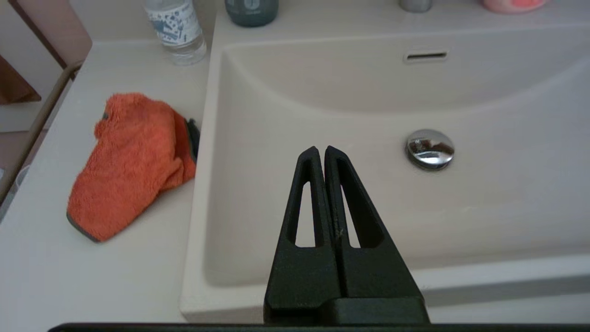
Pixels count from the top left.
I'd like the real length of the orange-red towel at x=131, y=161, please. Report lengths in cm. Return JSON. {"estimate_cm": 16.1}
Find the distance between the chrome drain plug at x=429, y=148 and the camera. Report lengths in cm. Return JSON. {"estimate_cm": 43.9}
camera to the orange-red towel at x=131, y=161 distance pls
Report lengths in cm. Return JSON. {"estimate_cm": 31.0}
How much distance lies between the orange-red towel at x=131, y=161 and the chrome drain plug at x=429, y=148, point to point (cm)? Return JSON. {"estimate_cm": 38.8}
